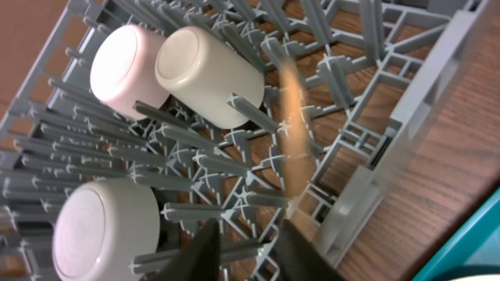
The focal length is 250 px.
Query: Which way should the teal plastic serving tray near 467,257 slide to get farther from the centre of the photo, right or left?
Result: right
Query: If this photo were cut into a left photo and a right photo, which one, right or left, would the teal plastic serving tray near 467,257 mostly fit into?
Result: right
